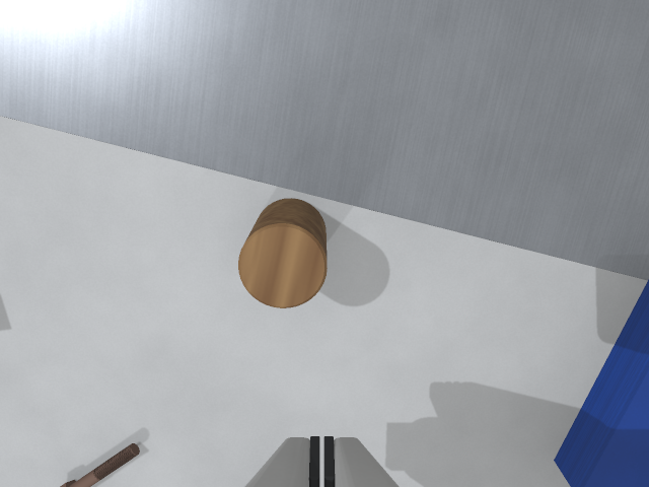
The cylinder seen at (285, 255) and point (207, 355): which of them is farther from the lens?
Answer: point (207, 355)
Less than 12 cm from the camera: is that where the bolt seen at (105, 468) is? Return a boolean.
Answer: false
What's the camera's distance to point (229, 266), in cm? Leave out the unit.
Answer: 22.9
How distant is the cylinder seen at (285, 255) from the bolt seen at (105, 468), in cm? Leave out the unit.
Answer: 14.8
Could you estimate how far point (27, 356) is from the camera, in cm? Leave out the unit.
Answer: 24.0
